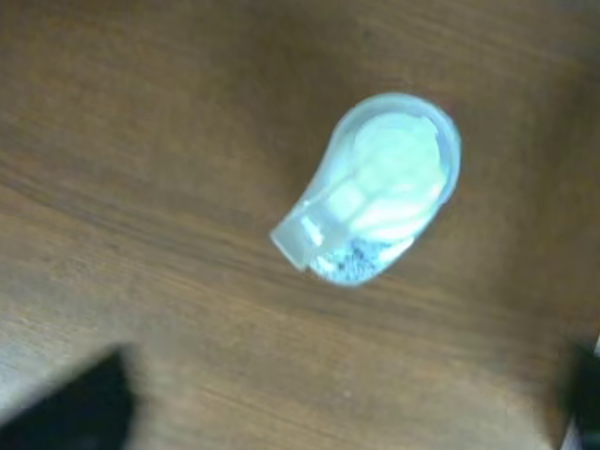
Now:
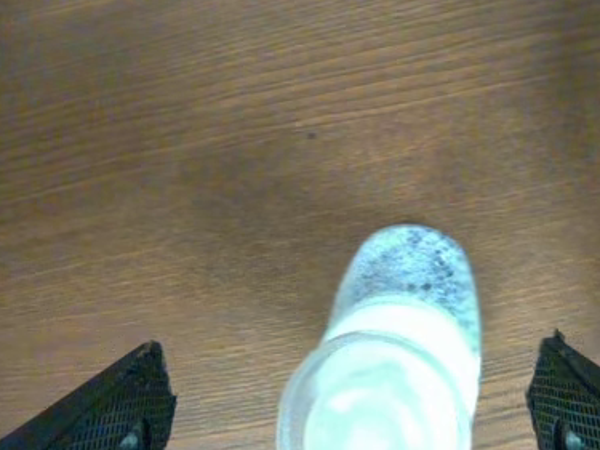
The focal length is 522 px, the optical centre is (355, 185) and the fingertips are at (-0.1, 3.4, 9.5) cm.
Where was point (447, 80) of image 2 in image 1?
[489, 53]
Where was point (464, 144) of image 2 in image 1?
[475, 106]
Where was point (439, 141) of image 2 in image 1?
[458, 93]
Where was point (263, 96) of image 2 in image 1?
out of view
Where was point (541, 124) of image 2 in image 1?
[537, 123]
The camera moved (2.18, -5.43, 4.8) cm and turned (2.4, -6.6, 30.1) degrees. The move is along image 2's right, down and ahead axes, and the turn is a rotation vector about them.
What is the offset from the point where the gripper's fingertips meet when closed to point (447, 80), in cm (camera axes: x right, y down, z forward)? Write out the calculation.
In image 1: (489, 53)
Lens distortion: small
With the camera's turn undone = (489, 53) rotated by (-2.4, 6.6, -30.1) degrees = (469, 6)
Parallax in y = 6 − 80 = -74 px
Pixels from centre = 6 − 185 = -179 px
Depth = (focal length × move down − pixels from centre × move ahead) ÷ parallax = (522 × (-5.43) − (-179) × 4.8) ÷ (-74) = (-2834.46 − (-859.2)) ÷ (-74) = -1975.26 ÷ (-74) = 26.7 cm
Right of the camera = (x − centre x) × depth ÷ focal length = (447 − 355) × 26.7 ÷ 522 = 4.7 cm
Down from the camera = (y − centre y) × depth ÷ focal length = (80 − 185) × 26.7 ÷ 522 = -5.4 cm
Offset = (right, down, depth) − fingertips = (4.7, -5.4, 26.7) − (-0.1, 3.4, 9.5) = (4.8, -8.8, 17.2) cm
Between the fingers? no
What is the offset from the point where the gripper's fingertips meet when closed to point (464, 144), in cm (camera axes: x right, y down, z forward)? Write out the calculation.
In image 1: (475, 106)
Lens distortion: small
With the camera's turn undone = (475, 106) rotated by (-2.4, 6.6, -30.1) degrees = (484, 59)
Parallax in y = 59 − 144 = -85 px
Pixels from centre = 59 − 185 = -126 px
Depth = (focal length × move down − pixels from centre × move ahead) ÷ parallax = (522 × (-5.43) − (-126) × 4.8) ÷ (-85) = (-2834.46 − (-604.8)) ÷ (-85) = -2229.66 ÷ (-85) = 26.2 cm
Right of the camera = (x − centre x) × depth ÷ focal length = (464 − 355) × 26.2 ÷ 522 = 5.5 cm
Down from the camera = (y − centre y) × depth ÷ focal length = (144 − 185) × 26.2 ÷ 522 = -2.1 cm
Offset = (right, down, depth) − fingertips = (5.5, -2.1, 26.2) − (-0.1, 3.4, 9.5) = (5.6, -5.5, 16.7) cm
Between the fingers? no
